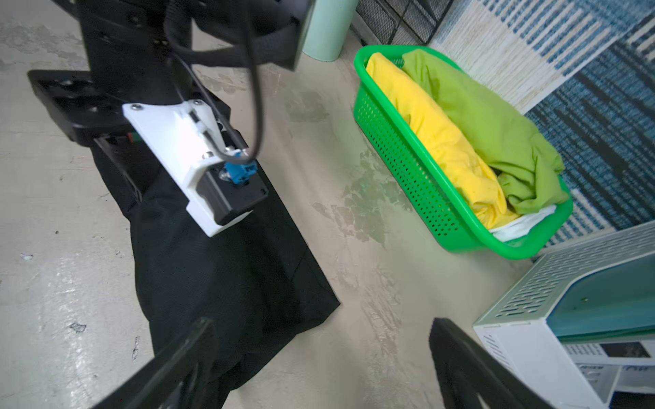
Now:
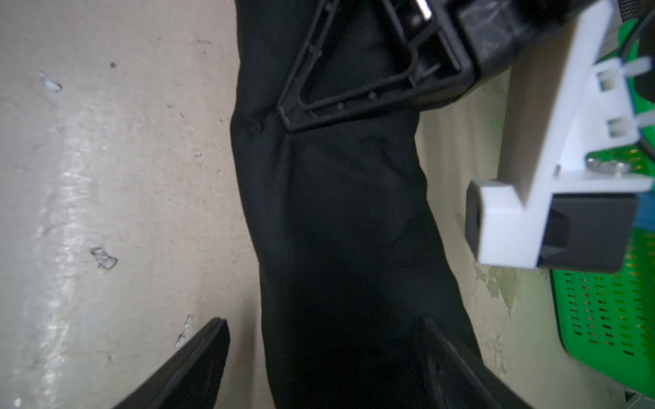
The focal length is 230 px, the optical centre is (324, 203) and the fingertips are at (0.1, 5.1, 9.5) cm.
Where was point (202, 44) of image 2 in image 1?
[104, 196]
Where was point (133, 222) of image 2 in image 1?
[89, 303]
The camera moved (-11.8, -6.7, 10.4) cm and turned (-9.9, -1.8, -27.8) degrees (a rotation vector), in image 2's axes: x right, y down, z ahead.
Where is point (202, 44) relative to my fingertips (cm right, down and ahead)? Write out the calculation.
In image 1: (104, 196)
Lens distortion: small
Without the rotation = (104, 196) rotated by (9.9, 1.8, 27.8) degrees = (143, 53)
Shift in x = 143 - 202 = -59 px
Pixels from centre = 143 - 324 = -181 px
Depth = (focal length * move right - pixels from centre * move ahead) / shift = (230 * (-11.8) - (-181) * 10.4) / (-59) = (-2714 - (-1882.4)) / (-59) = -831.6 / (-59) = 14.1 cm
Right of the camera: about -7.5 cm
Down from the camera: about -9.1 cm
From the fingertips = (right, down, depth) - fingertips = (-7.5, -9.1, 14.1) - (0.1, 5.1, 9.5) = (-7.6, -14.2, 4.6) cm
Between the fingers? no
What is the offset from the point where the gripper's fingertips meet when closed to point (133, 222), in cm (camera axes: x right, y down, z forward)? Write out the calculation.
In image 1: (89, 303)
Lens distortion: small, but non-square pixels can throw off triangulation
Estimated depth: about 11.4 cm
Right of the camera = (x - centre x) * depth / focal length = (133 - 324) * 11.4 / 230 = -9.5 cm
Down from the camera = (y - centre y) * depth / focal length = (222 - 203) * 11.4 / 230 = 0.9 cm
From the fingertips = (right, down, depth) - fingertips = (-9.5, 0.9, 11.4) - (0.1, 5.1, 9.5) = (-9.6, -4.2, 1.9) cm
Between the fingers? no
